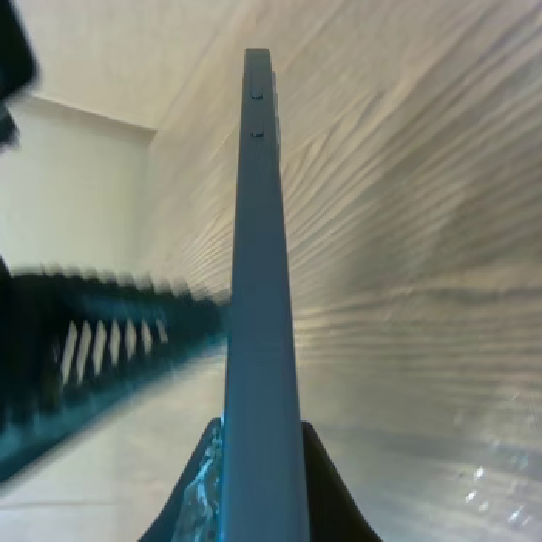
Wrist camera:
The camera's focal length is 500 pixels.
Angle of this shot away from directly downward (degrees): 64°
